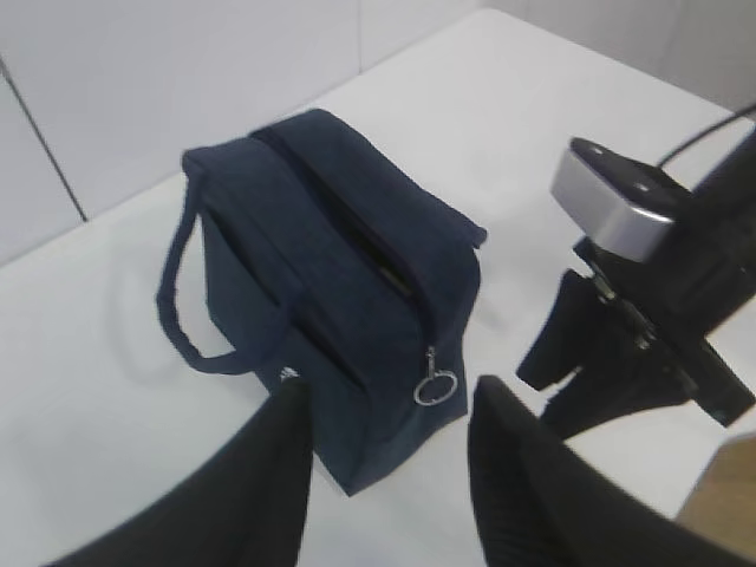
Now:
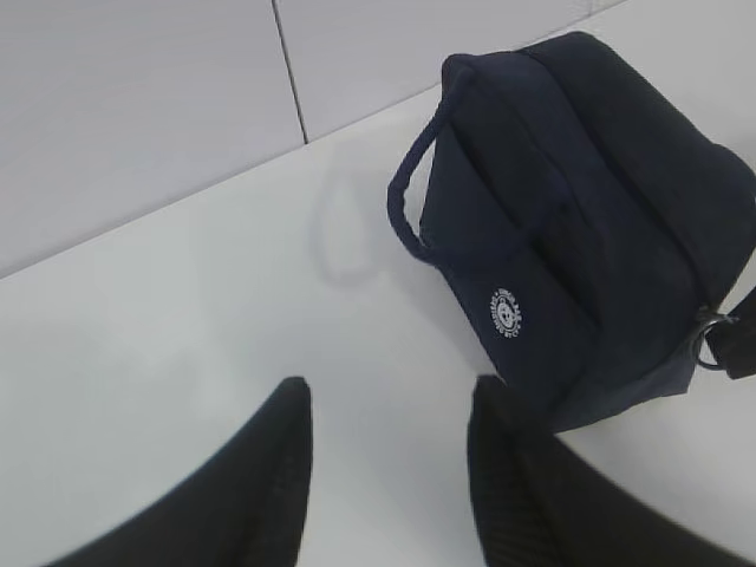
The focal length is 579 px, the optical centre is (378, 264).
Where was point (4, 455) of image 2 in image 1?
out of view
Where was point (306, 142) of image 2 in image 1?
[85, 220]
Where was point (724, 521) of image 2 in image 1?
hidden
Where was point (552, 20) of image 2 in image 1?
[329, 81]
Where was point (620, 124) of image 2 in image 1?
[349, 198]
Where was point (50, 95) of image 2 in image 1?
out of view
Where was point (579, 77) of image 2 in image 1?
[312, 156]
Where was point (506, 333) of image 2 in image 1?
hidden
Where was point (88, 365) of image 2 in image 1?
out of view
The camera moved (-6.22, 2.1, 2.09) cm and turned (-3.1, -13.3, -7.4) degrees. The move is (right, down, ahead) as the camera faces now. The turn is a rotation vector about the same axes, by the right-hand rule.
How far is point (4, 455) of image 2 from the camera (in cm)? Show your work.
In image 1: out of view, so can't triangulate
Depth: about 43.2 cm
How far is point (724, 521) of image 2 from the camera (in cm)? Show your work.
In image 1: hidden, so can't triangulate
Depth: about 37.3 cm
